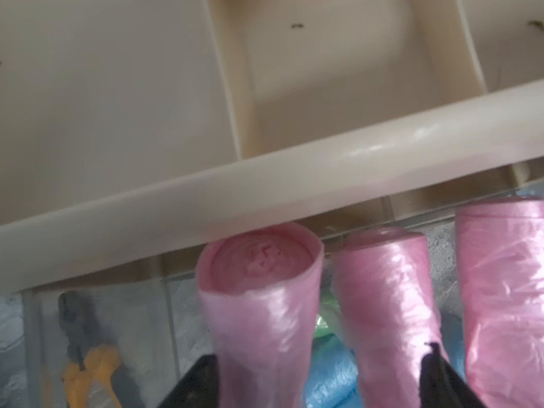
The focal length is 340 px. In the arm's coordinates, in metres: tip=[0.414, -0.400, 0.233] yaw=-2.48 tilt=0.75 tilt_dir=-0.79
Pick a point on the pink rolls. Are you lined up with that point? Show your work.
Pink rolls: at (257, 343)
Going straight down, the gripper lands at: (350, 313)
Gap right in the image ≈ -0.015 m
Gap up in the image ≈ 0.009 m (as if seen from straight overhead; perspective puts the point's pixel below the landing spot)
Image right, in the arm's axes = (cos(yaw), sin(yaw)) = (cos(-2.48), sin(-2.48)) = (-0.789, -0.614)
Image up, in the arm's axes = (-sin(yaw), cos(yaw)) = (0.614, -0.789)
Move = gap right * image right + gap up * image up = -0.015 * (-0.789, -0.614) + 0.009 * (0.614, -0.789) = (0.017, 0.002) m
Target = tip + move = (0.414, -0.400) + (0.017, 0.002) = (0.431, -0.398) m
Length of the move = sqrt(0.017^2 + 0.002^2) = 0.017 m
Lined up (within 0.02 m)? 0.017 < 0.02, so yes
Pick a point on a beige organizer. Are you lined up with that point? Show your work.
Beige organizer: at (51, 77)
Going straight down, the gripper lands at: (350, 313)
Gap right in the image ≈ -0.083 m
Gap up in the image ≈ 0.081 m
Image right, in the arm's axes = (cos(yaw), sin(yaw)) = (cos(-2.48), sin(-2.48)) = (-0.789, -0.614)
Image up, in the arm's axes = (-sin(yaw), cos(yaw)) = (0.614, -0.789)
Move = gap right * image right + gap up * image up = -0.083 * (-0.789, -0.614) + 0.081 * (0.614, -0.789) = (0.115, -0.013) m
Target = tip + move = (0.414, -0.400) + (0.115, -0.013) = (0.529, -0.413) m
Length of the move = sqrt(0.115^2 + (-0.013)^2) = 0.116 m
Lined up (within 0.02 m)? 0.116 >= 0.02, so no
